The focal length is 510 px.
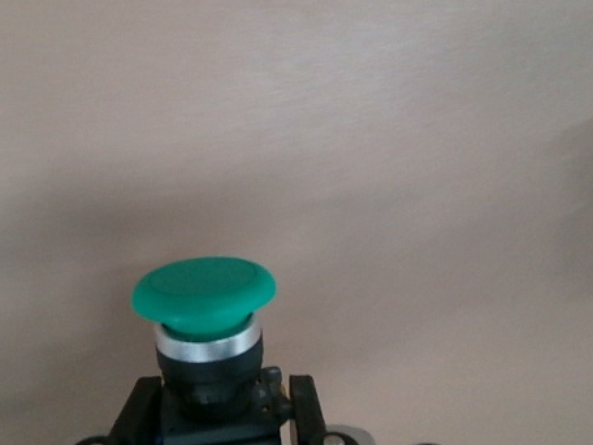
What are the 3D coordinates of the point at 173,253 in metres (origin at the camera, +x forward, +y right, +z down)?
(0.207, -0.051, 0.013)

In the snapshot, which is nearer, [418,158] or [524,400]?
[418,158]

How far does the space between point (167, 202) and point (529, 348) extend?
17.7cm

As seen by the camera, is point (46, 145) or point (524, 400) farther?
point (524, 400)

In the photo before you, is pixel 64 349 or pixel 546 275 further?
pixel 546 275

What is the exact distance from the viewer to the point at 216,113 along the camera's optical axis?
201 millimetres

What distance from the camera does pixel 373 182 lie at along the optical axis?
0.707ft

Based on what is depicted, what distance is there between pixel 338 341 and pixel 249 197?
75 millimetres

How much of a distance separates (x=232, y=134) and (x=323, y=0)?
2.54 inches

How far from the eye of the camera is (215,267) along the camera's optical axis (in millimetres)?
141

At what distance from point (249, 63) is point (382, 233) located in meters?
0.09

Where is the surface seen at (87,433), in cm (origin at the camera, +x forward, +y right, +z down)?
(21.2, -9.1, 9.2)

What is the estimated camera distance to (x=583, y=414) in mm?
249

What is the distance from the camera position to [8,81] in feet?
0.61

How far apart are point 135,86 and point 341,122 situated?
0.277 ft

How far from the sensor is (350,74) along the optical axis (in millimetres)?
207

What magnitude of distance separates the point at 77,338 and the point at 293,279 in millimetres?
95

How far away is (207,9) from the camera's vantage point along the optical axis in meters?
0.20

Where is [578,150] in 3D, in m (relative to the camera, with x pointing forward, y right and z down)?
(0.227, 0.122, -0.032)

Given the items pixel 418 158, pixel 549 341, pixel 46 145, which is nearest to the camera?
pixel 46 145

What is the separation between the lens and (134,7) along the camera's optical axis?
0.19 m

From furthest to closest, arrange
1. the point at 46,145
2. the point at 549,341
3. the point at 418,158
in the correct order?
1. the point at 549,341
2. the point at 418,158
3. the point at 46,145

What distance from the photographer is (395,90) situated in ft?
0.69
